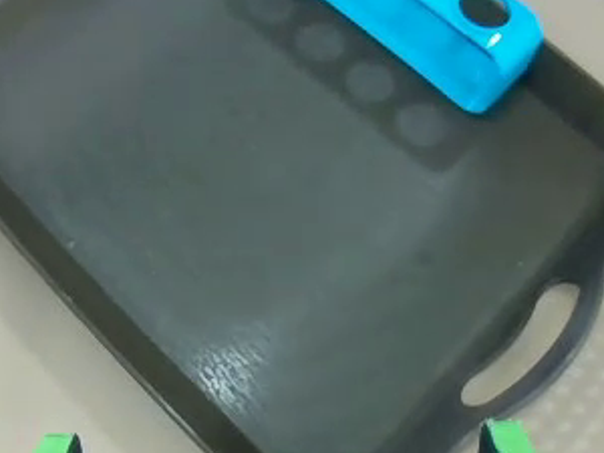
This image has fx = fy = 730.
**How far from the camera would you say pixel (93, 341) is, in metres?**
approximately 0.355 metres

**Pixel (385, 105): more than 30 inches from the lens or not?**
no

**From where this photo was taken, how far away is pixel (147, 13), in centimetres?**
approximately 42.3 centimetres

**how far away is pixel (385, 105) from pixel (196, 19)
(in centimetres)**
approximately 12.4 centimetres

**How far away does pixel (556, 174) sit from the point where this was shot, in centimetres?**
approximately 39.2 centimetres

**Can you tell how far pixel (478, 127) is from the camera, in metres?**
approximately 0.400 metres

